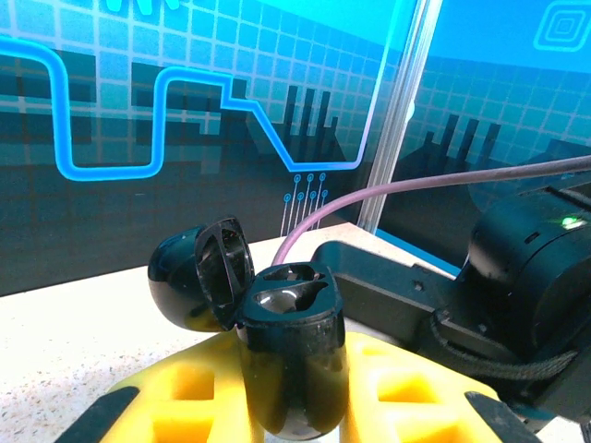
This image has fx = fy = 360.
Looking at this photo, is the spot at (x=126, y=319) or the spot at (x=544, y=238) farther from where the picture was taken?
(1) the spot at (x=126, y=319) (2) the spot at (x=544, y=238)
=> (1)
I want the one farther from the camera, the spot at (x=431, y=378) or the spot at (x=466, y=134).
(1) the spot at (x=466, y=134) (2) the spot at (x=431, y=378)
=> (1)
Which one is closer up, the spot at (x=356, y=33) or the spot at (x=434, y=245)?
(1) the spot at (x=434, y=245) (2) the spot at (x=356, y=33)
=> (2)
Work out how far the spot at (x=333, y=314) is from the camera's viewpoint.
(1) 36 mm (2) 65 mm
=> (2)
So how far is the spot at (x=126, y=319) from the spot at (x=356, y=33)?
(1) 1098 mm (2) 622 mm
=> (2)
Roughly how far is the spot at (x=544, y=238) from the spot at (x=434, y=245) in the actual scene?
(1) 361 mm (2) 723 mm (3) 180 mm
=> (2)
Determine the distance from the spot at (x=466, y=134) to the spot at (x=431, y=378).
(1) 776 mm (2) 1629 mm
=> (1)
